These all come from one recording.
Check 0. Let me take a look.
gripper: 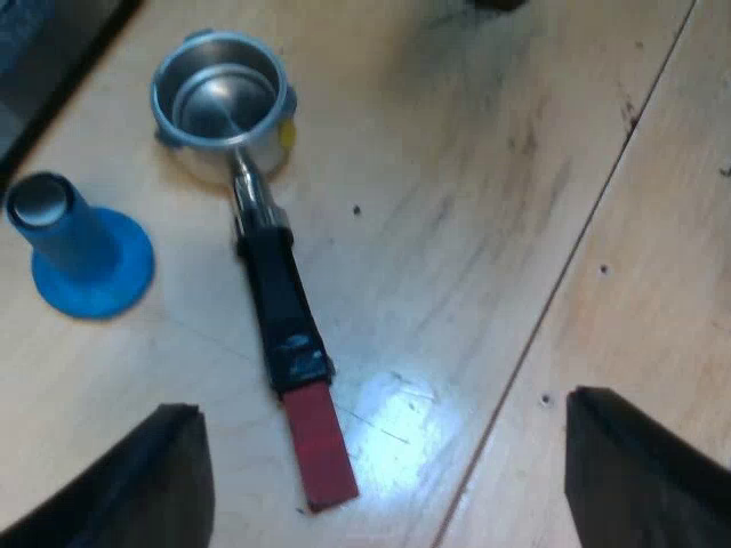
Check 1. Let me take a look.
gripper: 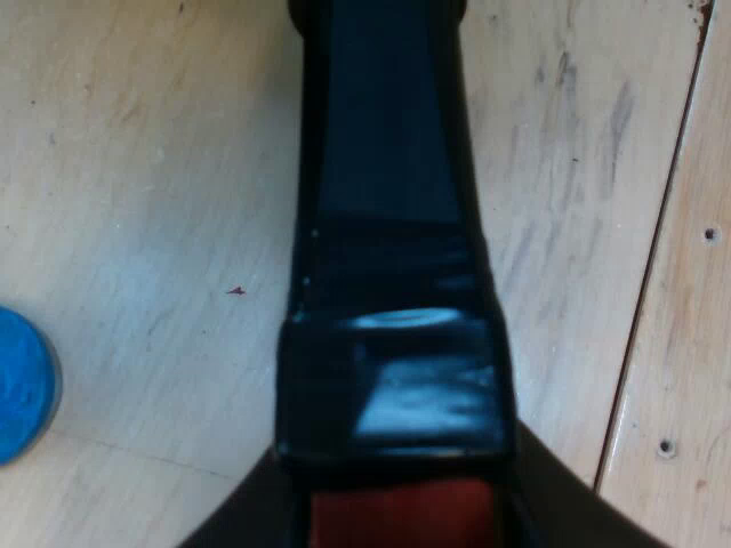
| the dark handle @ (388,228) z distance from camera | 7.9 cm |
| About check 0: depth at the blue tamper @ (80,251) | 27.0 cm |
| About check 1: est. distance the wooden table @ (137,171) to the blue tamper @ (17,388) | 7.7 cm |
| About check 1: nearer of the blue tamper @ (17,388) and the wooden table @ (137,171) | the blue tamper |
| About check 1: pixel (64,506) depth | 20.5 cm |
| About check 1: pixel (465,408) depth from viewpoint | 7.4 cm |
